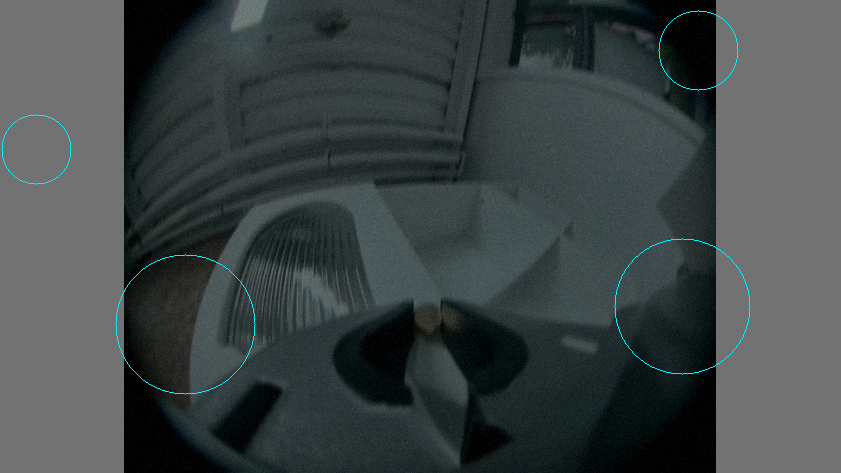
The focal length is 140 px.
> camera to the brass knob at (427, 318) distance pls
Around 104 mm
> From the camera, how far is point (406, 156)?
Around 866 mm
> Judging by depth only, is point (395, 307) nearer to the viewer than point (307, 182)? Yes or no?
Yes
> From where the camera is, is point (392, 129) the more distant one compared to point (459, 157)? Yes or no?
No
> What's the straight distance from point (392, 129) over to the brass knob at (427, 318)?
Around 960 mm
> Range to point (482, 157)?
Around 1095 mm
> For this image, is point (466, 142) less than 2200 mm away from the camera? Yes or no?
Yes
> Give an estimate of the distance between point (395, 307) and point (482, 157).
Around 1364 mm
